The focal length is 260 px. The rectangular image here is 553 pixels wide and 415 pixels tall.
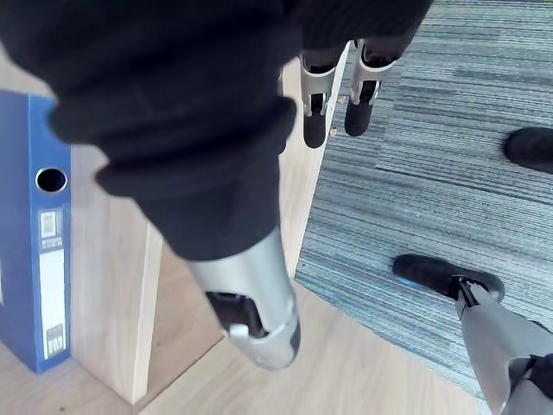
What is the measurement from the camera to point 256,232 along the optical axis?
0.07 meters

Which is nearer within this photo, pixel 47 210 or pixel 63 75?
pixel 63 75

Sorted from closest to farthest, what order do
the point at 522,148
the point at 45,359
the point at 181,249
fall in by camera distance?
the point at 181,249 → the point at 45,359 → the point at 522,148

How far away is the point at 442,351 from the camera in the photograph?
0.56 m

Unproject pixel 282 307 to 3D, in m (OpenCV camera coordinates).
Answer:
(0.004, 0.028, 0.081)

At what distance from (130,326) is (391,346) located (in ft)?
1.66

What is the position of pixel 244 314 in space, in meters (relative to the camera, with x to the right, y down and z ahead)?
(-0.007, 0.029, 0.077)

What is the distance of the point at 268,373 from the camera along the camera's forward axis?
0.37m

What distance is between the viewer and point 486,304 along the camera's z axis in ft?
1.34

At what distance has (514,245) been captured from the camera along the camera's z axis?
1.553 feet

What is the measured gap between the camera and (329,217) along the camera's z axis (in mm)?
622

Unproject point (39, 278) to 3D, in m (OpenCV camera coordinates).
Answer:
(-0.231, 0.062, 0.263)

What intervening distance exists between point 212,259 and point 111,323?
267mm

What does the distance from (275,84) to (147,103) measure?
0.03 metres

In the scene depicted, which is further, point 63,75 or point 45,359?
point 45,359

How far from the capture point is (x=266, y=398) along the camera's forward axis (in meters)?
0.33

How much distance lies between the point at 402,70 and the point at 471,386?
0.66m

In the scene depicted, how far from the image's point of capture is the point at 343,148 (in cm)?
58.5

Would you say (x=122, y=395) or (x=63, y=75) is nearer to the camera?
(x=63, y=75)

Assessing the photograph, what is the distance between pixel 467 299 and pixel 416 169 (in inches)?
10.02

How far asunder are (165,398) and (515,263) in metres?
0.61

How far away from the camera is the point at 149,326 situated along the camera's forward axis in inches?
10.44

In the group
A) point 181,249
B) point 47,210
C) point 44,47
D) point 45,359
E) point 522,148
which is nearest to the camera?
point 44,47
